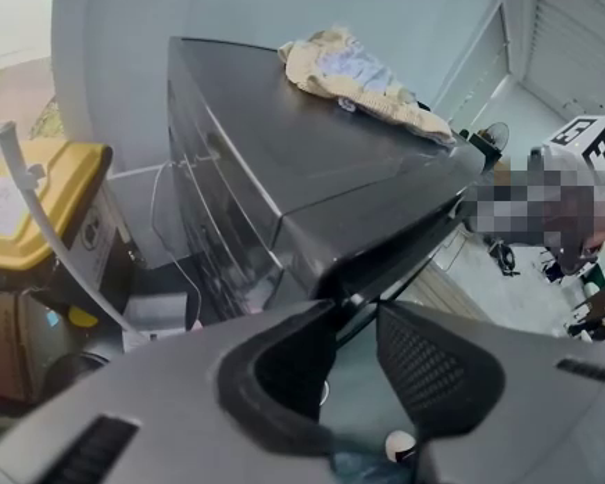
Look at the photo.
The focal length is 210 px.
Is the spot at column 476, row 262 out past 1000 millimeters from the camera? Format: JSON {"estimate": true}
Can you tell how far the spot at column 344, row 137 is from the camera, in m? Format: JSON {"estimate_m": 0.144}
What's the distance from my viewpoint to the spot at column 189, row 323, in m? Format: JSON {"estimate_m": 0.755}
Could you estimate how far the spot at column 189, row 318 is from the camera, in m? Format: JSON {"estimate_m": 0.781}
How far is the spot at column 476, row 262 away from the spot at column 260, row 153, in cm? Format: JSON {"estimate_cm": 269.9}
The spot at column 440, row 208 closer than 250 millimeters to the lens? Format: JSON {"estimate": true}
